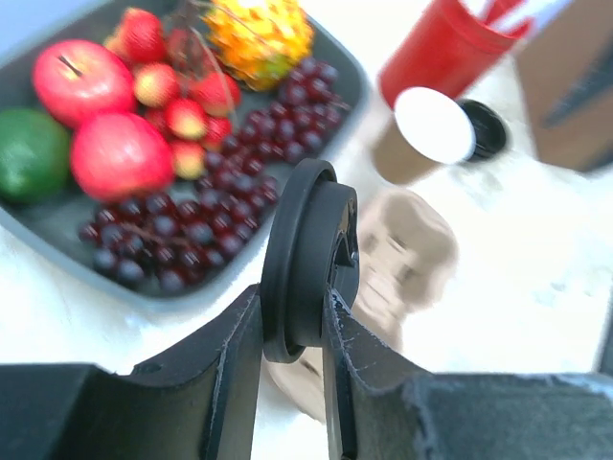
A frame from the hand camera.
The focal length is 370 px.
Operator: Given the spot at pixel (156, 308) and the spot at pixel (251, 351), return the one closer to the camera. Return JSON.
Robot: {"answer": "spot at pixel (251, 351)"}
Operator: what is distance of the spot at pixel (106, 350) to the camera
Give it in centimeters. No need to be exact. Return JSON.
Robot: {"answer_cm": 31}
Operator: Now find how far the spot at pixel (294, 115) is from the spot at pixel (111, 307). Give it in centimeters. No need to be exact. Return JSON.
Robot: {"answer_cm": 24}
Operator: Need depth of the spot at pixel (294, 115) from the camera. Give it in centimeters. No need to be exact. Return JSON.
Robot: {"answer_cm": 37}
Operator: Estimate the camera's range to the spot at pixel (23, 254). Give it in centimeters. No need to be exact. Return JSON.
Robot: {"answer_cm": 31}
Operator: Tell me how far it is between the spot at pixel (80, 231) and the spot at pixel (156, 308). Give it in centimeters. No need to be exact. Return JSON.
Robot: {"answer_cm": 10}
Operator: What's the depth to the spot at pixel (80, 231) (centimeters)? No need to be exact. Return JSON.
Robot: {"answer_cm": 30}
